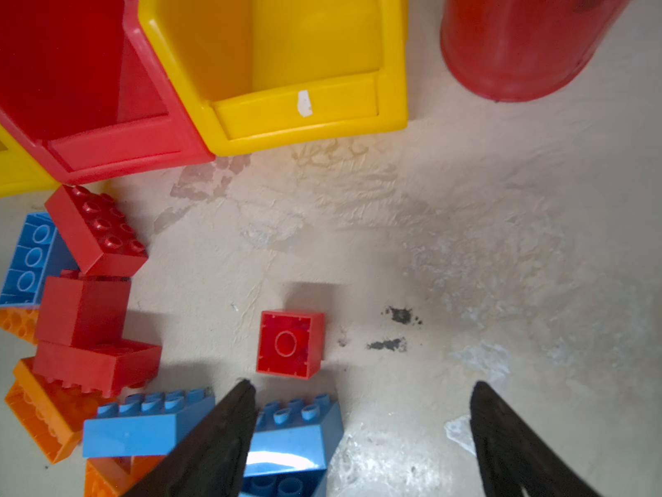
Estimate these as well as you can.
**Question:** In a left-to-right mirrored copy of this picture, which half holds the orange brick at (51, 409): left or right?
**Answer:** right

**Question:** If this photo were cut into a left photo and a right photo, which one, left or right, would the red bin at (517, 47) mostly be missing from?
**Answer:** left

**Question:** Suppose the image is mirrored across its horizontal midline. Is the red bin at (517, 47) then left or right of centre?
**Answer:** right

